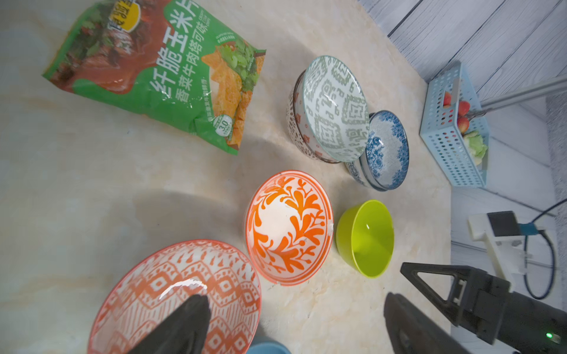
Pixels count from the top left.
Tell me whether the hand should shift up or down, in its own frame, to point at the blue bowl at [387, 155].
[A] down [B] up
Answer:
A
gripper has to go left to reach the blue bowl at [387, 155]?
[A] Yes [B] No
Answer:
B
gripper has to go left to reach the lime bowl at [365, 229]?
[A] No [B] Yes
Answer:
A
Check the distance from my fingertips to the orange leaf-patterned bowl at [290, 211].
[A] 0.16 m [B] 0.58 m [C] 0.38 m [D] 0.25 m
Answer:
A
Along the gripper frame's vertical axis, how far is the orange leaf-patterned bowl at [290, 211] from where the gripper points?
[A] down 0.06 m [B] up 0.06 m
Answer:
A
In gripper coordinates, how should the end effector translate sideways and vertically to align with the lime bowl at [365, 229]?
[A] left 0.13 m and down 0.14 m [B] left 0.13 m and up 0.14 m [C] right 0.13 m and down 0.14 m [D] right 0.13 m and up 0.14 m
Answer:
C
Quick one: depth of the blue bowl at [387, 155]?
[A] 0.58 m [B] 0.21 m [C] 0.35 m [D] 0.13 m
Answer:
C
